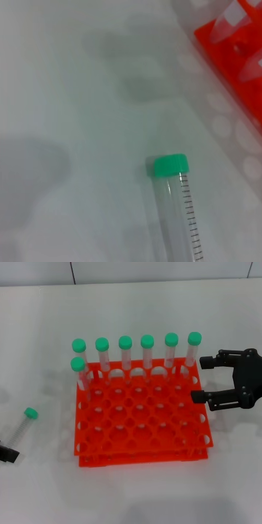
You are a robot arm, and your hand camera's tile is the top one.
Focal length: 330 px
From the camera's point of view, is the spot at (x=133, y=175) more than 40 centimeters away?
no
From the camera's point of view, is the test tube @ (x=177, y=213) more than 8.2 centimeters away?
yes
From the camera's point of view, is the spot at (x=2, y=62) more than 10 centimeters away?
yes
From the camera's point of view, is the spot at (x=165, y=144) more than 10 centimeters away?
yes
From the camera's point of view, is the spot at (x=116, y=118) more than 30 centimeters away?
no
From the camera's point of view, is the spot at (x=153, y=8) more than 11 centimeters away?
yes
